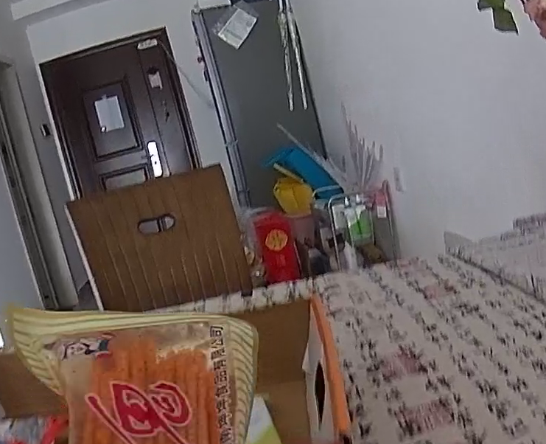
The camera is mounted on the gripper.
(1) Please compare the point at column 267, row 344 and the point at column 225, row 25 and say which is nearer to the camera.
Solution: the point at column 267, row 344
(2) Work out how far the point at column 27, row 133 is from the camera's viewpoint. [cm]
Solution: 392 cm
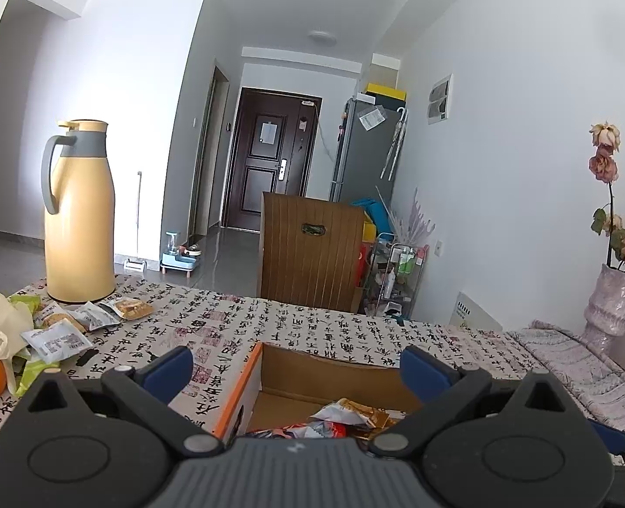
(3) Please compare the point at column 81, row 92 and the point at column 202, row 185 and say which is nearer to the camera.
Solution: the point at column 81, row 92
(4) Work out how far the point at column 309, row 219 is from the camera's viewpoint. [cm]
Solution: 117 cm
